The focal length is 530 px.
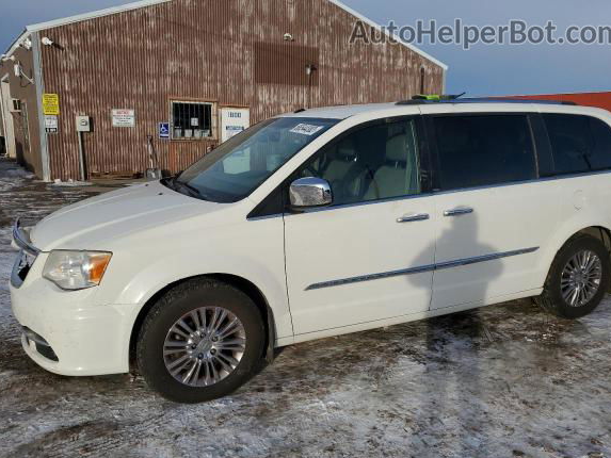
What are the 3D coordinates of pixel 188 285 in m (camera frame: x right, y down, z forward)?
(-0.70, 0.34, 3.16)

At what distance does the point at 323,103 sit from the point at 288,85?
65.4 inches

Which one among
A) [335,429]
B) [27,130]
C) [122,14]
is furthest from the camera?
[27,130]

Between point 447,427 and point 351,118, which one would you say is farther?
point 351,118

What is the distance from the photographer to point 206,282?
320 cm

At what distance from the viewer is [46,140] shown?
15.0m

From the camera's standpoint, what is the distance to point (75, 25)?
48.7ft

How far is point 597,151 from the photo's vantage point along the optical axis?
463 centimetres

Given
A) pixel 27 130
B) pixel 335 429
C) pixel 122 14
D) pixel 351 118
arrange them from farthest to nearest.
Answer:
pixel 27 130 > pixel 122 14 > pixel 351 118 > pixel 335 429

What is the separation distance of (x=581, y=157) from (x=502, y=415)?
8.40ft

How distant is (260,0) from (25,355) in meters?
15.8

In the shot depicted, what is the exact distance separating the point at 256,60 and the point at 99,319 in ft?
52.4

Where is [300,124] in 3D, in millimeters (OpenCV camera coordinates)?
(-39, -801, 4041)

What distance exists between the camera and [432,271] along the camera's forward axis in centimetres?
384

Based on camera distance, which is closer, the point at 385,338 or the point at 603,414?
the point at 603,414

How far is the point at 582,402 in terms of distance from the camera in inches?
129

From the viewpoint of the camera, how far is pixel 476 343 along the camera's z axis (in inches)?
164

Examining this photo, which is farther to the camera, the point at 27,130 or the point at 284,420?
the point at 27,130

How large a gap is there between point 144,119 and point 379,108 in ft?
45.4

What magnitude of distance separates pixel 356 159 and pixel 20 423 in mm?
2656

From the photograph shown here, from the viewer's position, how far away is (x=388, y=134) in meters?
3.81

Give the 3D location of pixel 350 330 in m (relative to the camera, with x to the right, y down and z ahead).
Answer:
(0.32, 0.72, 3.70)

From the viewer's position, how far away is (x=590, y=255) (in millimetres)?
4560
